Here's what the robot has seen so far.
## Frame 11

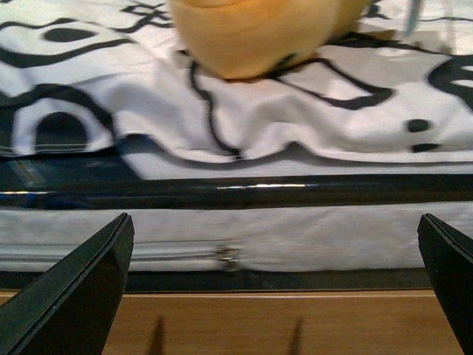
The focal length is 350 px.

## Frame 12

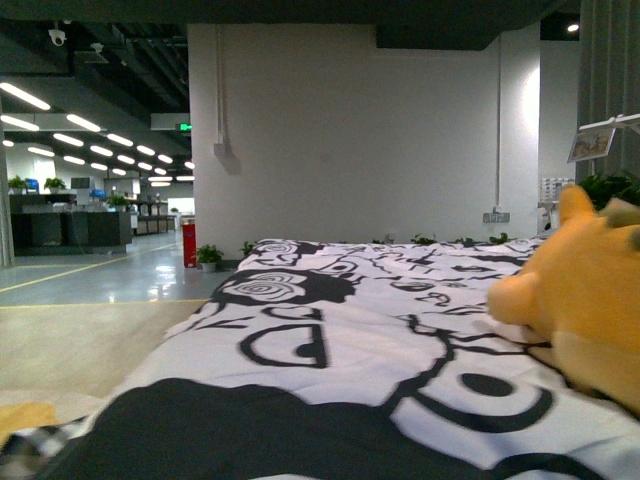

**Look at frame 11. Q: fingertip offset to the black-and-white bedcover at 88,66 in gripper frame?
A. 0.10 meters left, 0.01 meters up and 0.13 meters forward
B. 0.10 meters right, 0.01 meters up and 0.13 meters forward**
A

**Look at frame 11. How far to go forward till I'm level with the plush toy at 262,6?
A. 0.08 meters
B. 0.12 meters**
B

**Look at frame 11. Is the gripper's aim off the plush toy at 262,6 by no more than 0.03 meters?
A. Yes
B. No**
B

